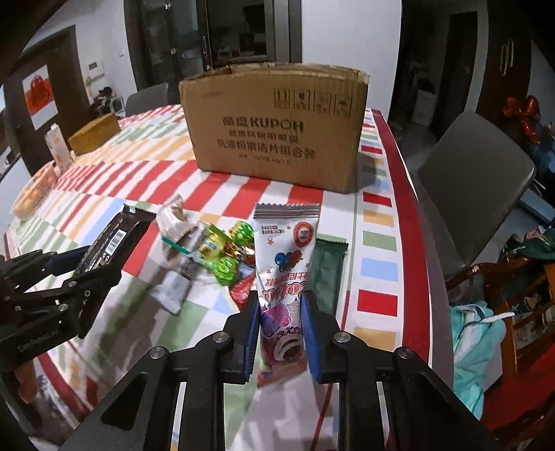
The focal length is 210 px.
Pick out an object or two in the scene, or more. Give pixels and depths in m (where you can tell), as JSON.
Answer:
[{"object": "grey wrapper", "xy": [177, 274], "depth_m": 0.182}, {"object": "basket", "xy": [33, 194]}, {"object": "carton", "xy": [57, 146]}]

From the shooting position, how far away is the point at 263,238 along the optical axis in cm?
10.1

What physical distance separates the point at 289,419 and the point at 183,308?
0.442 ft

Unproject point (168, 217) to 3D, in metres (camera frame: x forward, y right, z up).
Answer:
(0.199, -0.116, 0.022)

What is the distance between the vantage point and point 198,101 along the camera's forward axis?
0.213 metres

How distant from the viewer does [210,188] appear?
0.287 metres

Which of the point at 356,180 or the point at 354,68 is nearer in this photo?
the point at 356,180

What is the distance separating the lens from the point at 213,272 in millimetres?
182

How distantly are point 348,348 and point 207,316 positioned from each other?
0.143m

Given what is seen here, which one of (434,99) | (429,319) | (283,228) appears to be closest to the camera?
(283,228)

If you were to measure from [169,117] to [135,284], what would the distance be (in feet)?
2.058

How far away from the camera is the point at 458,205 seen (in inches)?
19.02

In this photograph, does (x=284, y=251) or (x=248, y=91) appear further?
(x=248, y=91)

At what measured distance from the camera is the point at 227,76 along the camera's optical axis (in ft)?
0.590

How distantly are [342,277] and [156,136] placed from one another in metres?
0.564

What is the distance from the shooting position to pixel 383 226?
233 mm

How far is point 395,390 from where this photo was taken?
50mm

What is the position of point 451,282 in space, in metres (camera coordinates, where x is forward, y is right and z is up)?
(0.271, 0.287, -0.074)
